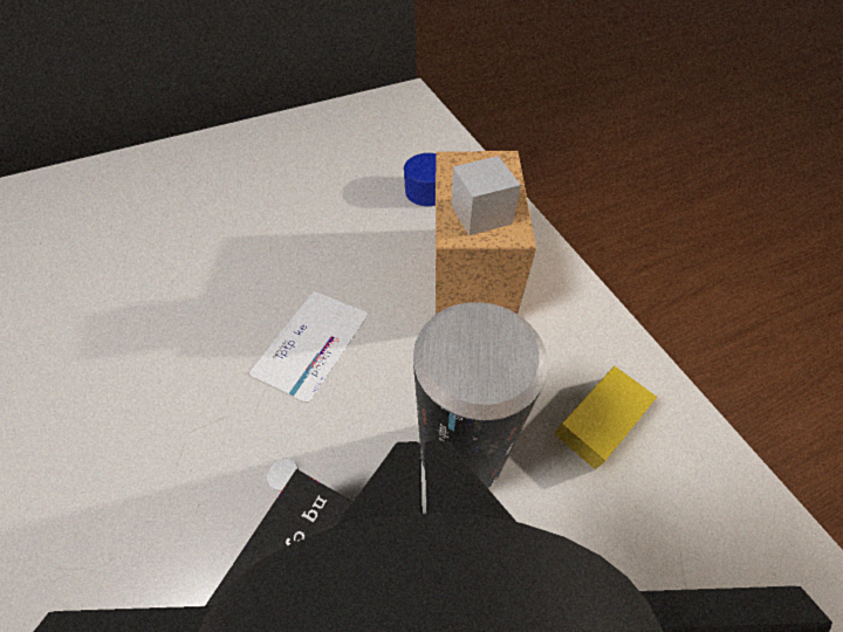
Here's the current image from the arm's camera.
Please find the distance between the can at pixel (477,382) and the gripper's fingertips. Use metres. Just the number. 0.053
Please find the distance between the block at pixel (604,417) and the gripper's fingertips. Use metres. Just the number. 0.198
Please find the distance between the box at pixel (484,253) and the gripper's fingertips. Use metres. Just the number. 0.183
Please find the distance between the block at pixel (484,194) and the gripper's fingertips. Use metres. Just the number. 0.180
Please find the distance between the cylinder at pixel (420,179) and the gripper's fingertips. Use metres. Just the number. 0.324
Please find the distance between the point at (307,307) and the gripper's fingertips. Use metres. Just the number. 0.258
